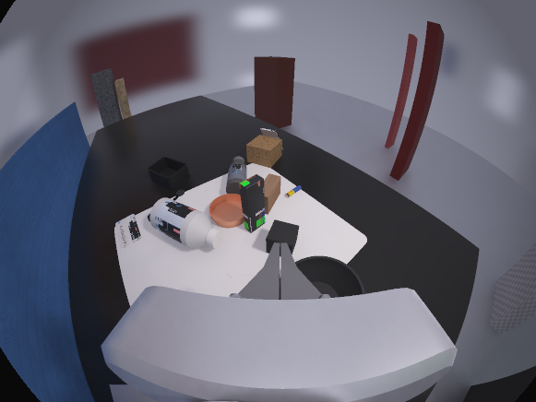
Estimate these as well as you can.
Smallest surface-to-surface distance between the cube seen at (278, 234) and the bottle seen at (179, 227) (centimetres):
7.4 centimeters
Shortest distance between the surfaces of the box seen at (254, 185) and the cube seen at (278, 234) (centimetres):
3.1 centimeters
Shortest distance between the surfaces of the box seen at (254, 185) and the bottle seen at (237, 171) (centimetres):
6.6 centimeters
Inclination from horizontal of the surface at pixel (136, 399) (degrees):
0 degrees
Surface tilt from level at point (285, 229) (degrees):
0 degrees
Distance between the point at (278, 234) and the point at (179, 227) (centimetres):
15.8 centimeters
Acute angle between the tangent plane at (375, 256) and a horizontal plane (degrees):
0 degrees
